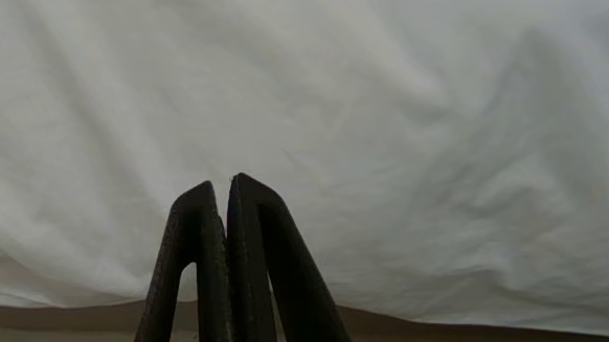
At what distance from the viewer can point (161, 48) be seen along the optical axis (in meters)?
0.343

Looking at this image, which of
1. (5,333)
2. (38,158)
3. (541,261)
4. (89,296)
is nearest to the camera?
(38,158)

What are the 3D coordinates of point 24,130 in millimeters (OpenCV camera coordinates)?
(-145, -22, 340)

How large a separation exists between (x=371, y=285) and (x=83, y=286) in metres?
0.169

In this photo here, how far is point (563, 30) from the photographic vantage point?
36.1 centimetres

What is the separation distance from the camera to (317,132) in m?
0.353

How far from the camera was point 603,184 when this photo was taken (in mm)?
397

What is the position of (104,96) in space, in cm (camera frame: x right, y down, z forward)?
(-10.3, -3.9, 34.4)

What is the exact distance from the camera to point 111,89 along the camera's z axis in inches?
13.55

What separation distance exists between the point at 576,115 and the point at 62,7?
0.862ft

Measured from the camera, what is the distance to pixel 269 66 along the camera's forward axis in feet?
1.133

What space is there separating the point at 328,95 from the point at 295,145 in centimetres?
2.9

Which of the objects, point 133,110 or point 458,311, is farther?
point 458,311

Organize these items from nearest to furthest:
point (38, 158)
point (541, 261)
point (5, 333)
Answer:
point (38, 158), point (541, 261), point (5, 333)

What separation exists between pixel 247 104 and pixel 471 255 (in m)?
0.163

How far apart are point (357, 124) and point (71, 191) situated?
15.1 centimetres

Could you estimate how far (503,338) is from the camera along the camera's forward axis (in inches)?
34.69

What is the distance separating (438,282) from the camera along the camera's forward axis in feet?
1.409

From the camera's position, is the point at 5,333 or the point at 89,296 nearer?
the point at 89,296

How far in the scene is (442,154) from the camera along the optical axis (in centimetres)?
36.5

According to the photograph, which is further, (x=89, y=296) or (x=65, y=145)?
(x=89, y=296)

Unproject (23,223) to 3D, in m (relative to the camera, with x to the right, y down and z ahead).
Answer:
(-0.150, 0.027, 0.347)

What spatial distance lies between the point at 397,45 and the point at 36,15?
17.9 centimetres
